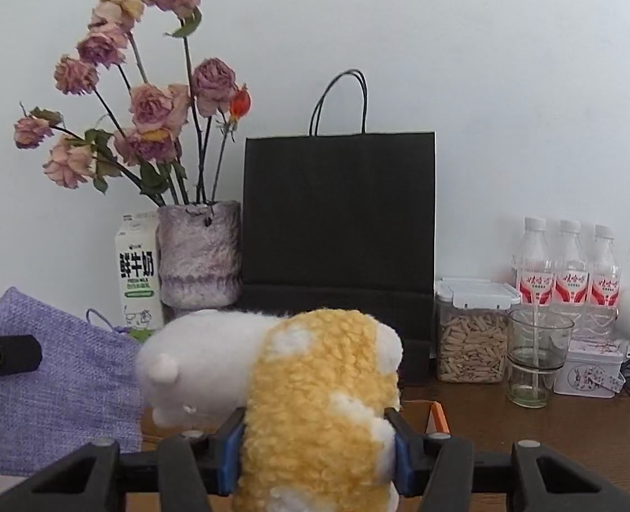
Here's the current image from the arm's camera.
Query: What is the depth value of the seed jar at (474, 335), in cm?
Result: The distance from the camera to the seed jar at (474, 335) is 50.5 cm.
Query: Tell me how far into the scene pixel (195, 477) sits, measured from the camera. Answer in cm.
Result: The range from the camera to pixel (195, 477) is 6.9 cm.
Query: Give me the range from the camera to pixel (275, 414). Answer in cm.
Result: Measured from the camera, pixel (275, 414) is 11.3 cm away.
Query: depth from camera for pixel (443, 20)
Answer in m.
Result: Pixel (443, 20) is at a depth of 0.557 m.
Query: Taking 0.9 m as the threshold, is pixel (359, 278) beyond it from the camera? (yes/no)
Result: no
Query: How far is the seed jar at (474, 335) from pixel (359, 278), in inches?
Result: Going straight from the seed jar at (474, 335) to pixel (359, 278) covers 6.7 in.
